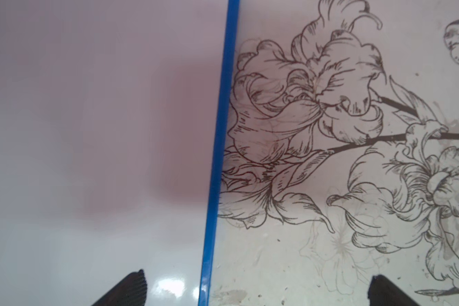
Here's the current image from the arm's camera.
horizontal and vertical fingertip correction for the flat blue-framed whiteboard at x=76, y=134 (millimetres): 97 left, 42 up
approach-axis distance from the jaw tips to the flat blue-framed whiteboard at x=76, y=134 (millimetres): 53
